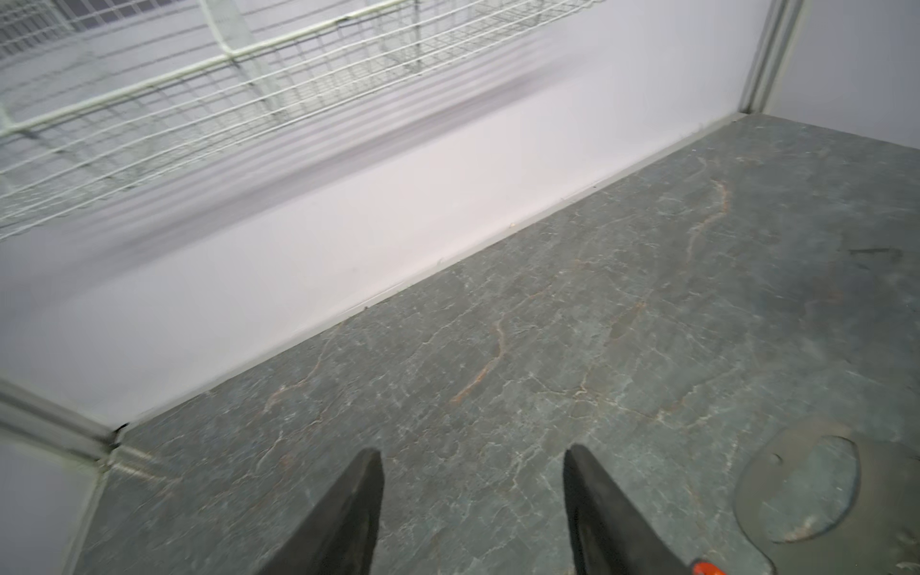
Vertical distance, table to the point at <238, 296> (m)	0.08
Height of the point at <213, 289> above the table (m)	0.11
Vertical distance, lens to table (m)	0.32
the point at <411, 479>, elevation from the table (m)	0.00
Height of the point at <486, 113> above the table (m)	0.16
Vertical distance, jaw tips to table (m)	0.22
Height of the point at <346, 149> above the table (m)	0.19
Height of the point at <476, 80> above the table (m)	0.20
